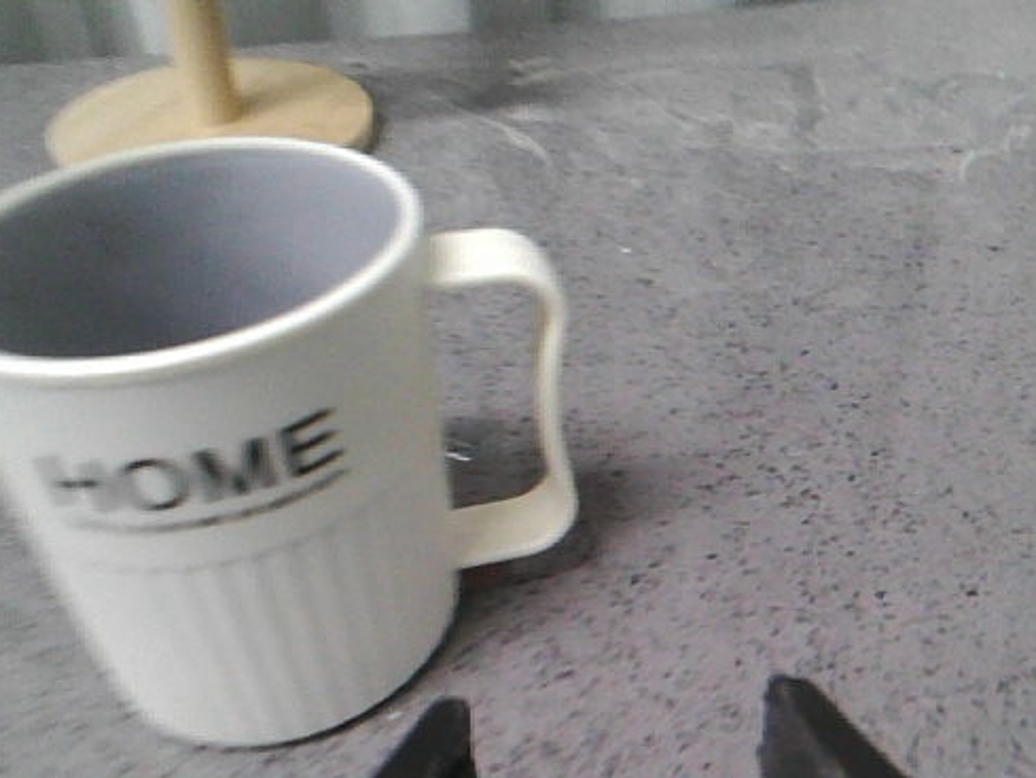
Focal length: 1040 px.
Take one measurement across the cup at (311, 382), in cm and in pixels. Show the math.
True size ≈ 10.2 cm
Endpoints: (28, 536), (544, 256)
Size in pixels = √((544 − 28)² + (536 − 256)²) = 587 px
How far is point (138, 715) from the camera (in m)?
0.223
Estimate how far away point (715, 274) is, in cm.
35.7
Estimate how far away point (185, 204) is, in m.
0.207
